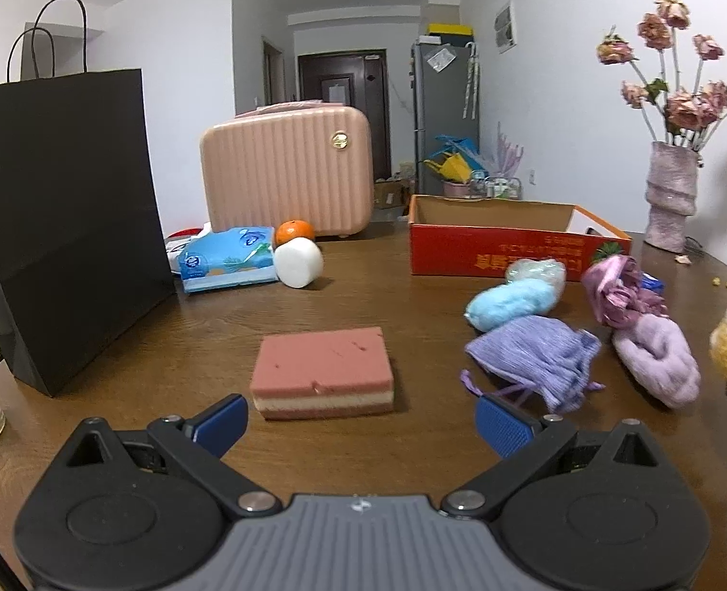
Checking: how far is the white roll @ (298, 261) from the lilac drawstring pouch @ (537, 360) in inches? approx. 12.0 in
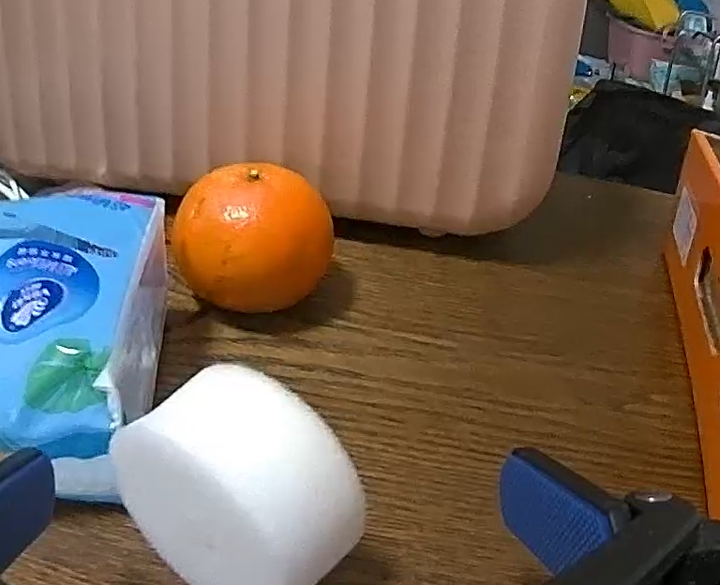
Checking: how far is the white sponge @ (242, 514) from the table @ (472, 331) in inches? approx. 6.5 in
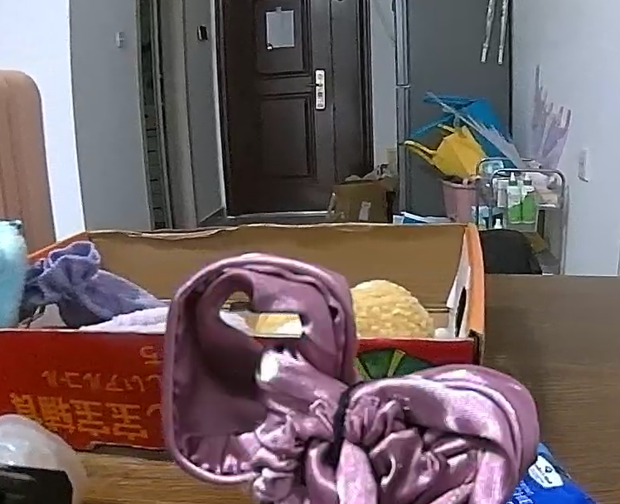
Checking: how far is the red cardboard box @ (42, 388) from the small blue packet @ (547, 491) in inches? approx. 9.5 in
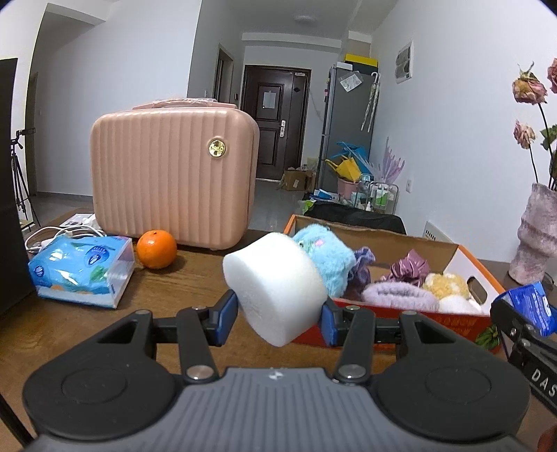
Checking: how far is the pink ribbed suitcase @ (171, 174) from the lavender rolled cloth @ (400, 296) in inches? approx. 14.3 in
